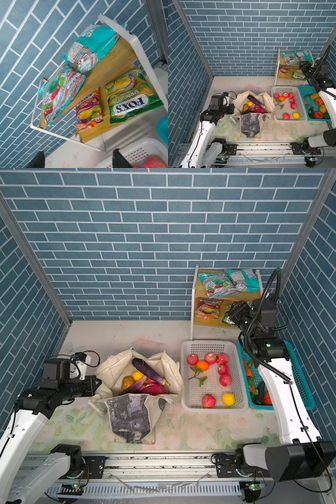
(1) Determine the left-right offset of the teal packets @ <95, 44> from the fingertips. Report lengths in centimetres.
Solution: The left/right gap between the gripper fingers and the teal packets @ <95, 44> measures 4.8 cm right.
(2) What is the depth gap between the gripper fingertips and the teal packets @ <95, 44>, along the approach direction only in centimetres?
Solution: Counting only the direction the gripper points, the teal packets @ <95, 44> are ahead of the jaw tips by 19.9 cm.
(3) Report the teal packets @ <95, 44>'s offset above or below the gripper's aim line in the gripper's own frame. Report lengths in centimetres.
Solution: In the wrist camera image, the vertical offset of the teal packets @ <95, 44> from the gripper's pointing line is 7.9 cm up.
